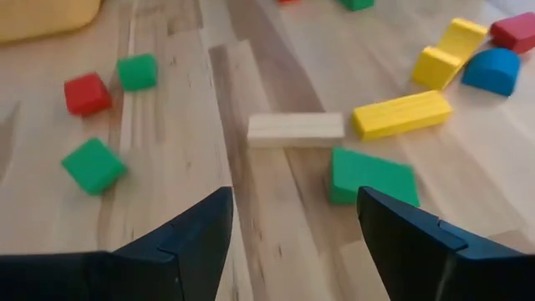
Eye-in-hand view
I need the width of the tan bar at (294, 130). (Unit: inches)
Roughly 1.0 inches.
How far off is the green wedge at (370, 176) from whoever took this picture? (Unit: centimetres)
Looks like 17.7 centimetres.
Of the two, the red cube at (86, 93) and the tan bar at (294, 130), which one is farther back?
The red cube is further.
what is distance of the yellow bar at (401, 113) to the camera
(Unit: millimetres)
206 millimetres, roughly.
